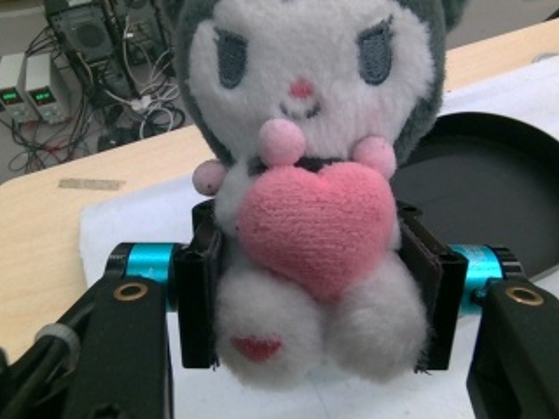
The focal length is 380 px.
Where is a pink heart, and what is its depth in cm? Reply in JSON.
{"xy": [317, 219], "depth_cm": 7.6}
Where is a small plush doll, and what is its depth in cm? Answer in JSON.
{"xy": [310, 74], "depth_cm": 8.4}
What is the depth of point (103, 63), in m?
1.271
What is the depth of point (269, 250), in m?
0.079
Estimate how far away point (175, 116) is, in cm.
132.6
